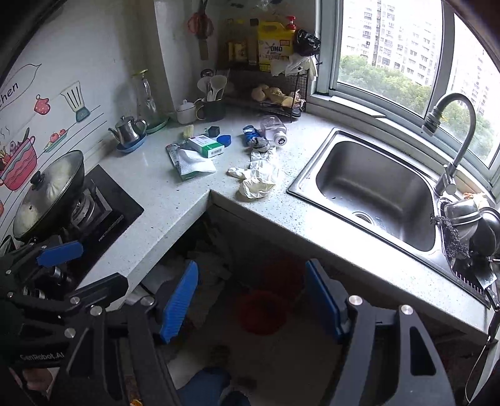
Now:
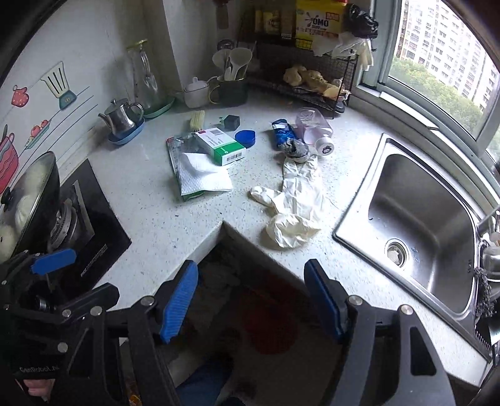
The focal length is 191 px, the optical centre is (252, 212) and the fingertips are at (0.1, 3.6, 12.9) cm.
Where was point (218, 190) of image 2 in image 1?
[206, 171]
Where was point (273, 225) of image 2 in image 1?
[243, 184]
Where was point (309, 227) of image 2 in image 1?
[267, 183]
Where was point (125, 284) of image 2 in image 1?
[138, 237]
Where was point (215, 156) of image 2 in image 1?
[203, 152]
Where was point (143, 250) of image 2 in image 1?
[153, 213]
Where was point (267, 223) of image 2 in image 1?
[239, 186]
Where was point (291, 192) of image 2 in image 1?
[255, 168]
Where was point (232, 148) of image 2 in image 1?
[214, 145]
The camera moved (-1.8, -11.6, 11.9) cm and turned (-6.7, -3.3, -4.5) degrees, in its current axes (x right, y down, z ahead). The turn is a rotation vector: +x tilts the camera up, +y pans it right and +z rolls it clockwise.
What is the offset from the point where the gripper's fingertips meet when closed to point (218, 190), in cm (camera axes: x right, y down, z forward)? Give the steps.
Same point in image 1: (206, 171)
Lens distortion: small
With the camera's turn undone = (206, 171) rotated by (6.7, 3.3, 4.5) degrees = (220, 144)
Parallax in y = 144 - 190 = -46 px
Pixels from centre = 144 - 212 = -68 px
Depth = (focal length * move down - pixels from centre * move ahead) / parallax = (191 * (-11.6) - (-68) * 11.9) / (-46) = (-2215.6 - (-809.2)) / (-46) = -1406.4 / (-46) = 30.6 cm
Right of the camera = (x - centre x) * depth / focal length = (218 - 252) * 30.6 / 191 = -5.4 cm
Down from the camera = (y - centre y) * depth / focal length = (190 - 212) * 30.6 / 191 = -3.5 cm
Offset = (right, down, depth) - fingertips = (-5.4, -3.5, 30.6) - (0.1, 3.6, 12.9) = (-5.5, -7.1, 17.7) cm
Would the fingertips close on that exact spot? no
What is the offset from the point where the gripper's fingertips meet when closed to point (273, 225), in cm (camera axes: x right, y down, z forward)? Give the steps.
Same point in image 1: (243, 184)
Lens distortion: small
With the camera's turn undone = (243, 184) rotated by (6.7, 3.3, 4.5) degrees = (257, 161)
Parallax in y = 161 - 225 = -64 px
Pixels from centre = 161 - 212 = -51 px
Depth = (focal length * move down - pixels from centre * move ahead) / parallax = (191 * (-11.6) - (-51) * 11.9) / (-64) = (-2215.6 - (-606.9)) / (-64) = -1608.7 / (-64) = 25.1 cm
Right of the camera ≈ 2.9 cm
Down from the camera ≈ 1.8 cm
Offset = (right, down, depth) - fingertips = (2.9, 1.8, 25.1) - (0.1, 3.6, 12.9) = (2.8, -1.8, 12.2) cm
Would the fingertips close on that exact spot? no
